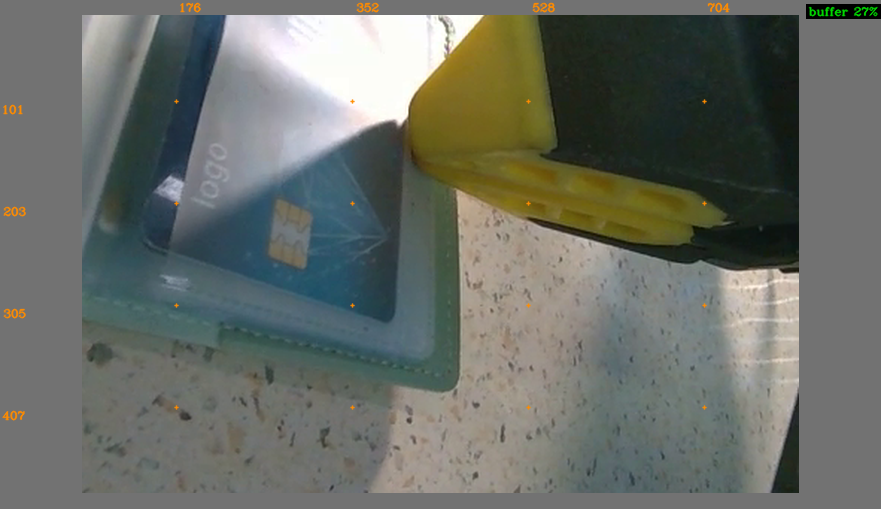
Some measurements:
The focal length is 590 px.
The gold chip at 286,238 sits 104 mm from the camera.
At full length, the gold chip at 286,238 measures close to 11 mm.
